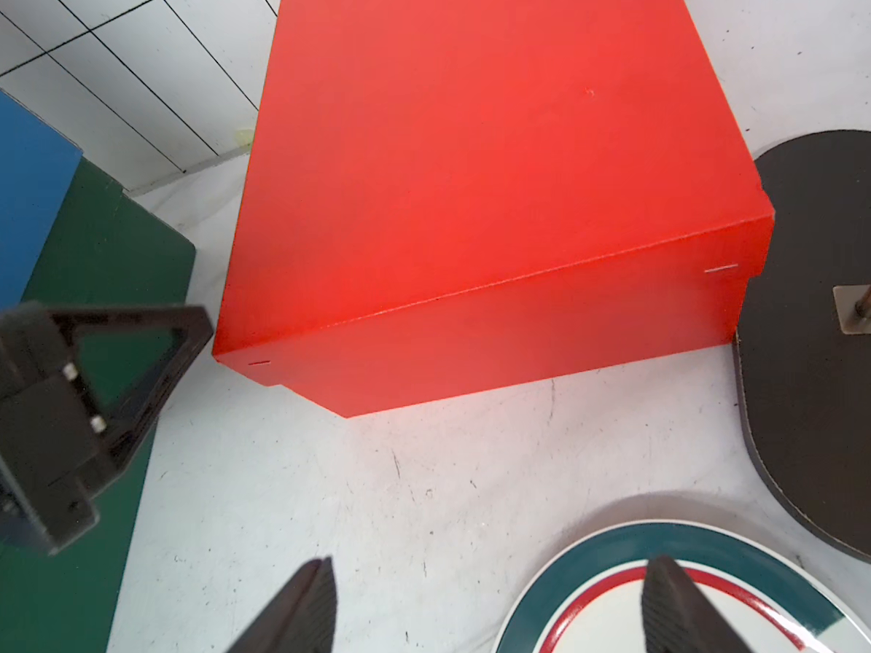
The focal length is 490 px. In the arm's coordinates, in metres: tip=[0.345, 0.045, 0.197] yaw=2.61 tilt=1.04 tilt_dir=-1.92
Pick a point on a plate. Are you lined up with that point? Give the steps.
Plate: pixel (600, 538)
Spot straight below the gripper: (597, 610)
Gap right in the image ≈ 0.005 m
Gap up in the image ≈ 0.029 m
Image right, in the arm's axes = (cos(yaw), sin(yaw)) = (cos(2.61), sin(2.61)) = (-0.862, 0.507)
Image up, in the arm's axes = (-sin(yaw), cos(yaw)) = (-0.507, -0.862)
Move = gap right × image right + gap up × image up = 0.005 × (-0.862, 0.507) + 0.029 × (-0.507, -0.862) = (-0.019, -0.022) m
Target = tip + move = (0.345, 0.045) + (-0.019, -0.022) = (0.326, 0.023) m
Length of the move = √((-0.019)² + (-0.022)²) = 0.029 m
Lined up (within 0.02 m)? 0.029 ≥ 0.02, so no
